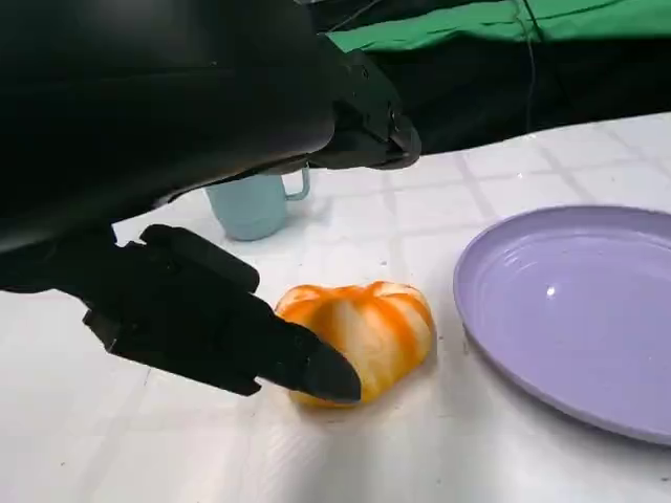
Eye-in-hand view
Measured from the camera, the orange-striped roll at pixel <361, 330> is 225 millimetres away.
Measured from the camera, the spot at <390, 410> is 231 millimetres away.
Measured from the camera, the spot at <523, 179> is 428 millimetres away.
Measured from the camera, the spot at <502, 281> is 292 millimetres away.
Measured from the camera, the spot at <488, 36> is 656 millimetres away.
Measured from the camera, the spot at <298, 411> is 239 millimetres away.
